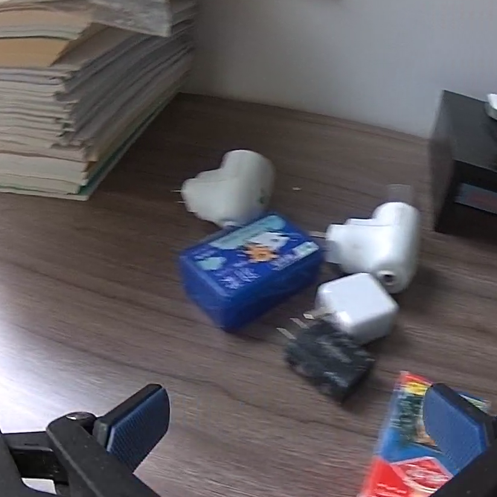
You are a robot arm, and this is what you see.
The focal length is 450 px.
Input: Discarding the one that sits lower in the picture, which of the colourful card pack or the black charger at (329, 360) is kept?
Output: The black charger
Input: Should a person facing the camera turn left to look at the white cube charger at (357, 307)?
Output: Yes
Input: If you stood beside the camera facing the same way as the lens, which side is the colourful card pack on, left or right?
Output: Right
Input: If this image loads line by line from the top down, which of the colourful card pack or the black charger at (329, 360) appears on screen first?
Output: The black charger
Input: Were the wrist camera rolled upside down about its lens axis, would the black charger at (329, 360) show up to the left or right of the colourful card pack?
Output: Right
